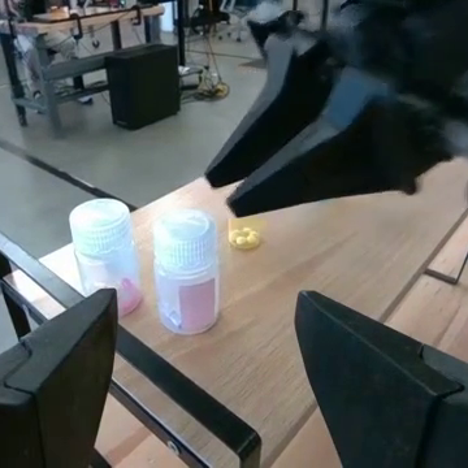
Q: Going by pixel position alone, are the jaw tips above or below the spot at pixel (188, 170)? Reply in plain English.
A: In the picture, the jaw tips are below the spot at pixel (188, 170).
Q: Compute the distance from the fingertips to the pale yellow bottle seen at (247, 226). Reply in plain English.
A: The separation between the fingertips and the pale yellow bottle seen at (247, 226) measures 19.4cm.
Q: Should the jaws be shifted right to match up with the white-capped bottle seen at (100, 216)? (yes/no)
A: no
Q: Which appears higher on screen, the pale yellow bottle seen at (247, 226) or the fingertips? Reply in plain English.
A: In the image, the pale yellow bottle seen at (247, 226) appears higher than the fingertips.
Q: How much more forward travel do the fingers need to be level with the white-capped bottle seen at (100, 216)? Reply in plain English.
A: Only counting the approach direction, the white-capped bottle seen at (100, 216) is forward of the fingertip plane by 11.1cm.
